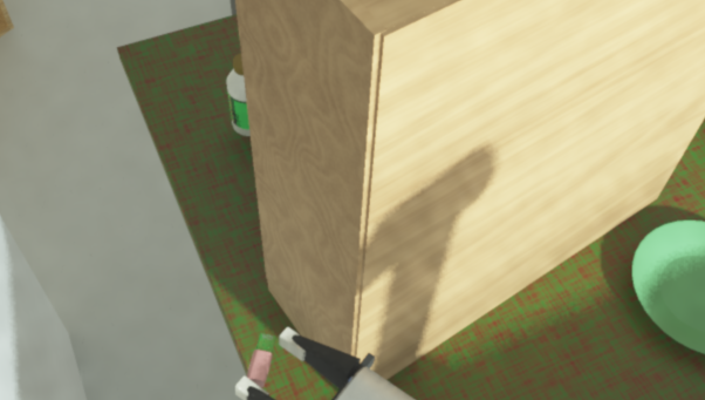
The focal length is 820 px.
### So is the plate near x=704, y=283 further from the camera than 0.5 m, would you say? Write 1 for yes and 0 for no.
1

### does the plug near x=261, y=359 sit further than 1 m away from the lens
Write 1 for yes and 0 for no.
0

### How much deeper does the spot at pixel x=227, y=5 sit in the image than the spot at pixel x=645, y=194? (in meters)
1.406

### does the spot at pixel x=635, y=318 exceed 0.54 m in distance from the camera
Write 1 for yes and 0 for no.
1

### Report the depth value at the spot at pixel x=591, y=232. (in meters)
1.059

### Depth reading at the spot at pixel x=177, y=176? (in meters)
1.132

